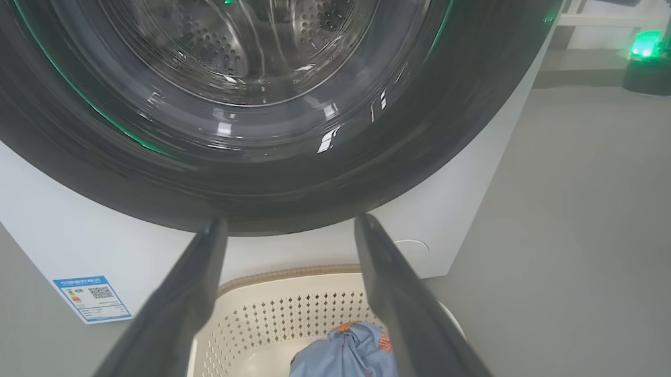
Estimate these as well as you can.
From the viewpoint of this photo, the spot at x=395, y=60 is 31 centimetres away.
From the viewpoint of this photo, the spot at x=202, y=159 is 31 centimetres away.
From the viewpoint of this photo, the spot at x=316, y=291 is 44 centimetres away.
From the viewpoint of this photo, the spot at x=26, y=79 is 22 centimetres away.
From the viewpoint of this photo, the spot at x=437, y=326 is 7 centimetres away.
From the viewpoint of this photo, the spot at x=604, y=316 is 56 centimetres away.
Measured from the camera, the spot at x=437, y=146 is 33 centimetres away.
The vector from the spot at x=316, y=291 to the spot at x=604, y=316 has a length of 48 centimetres.
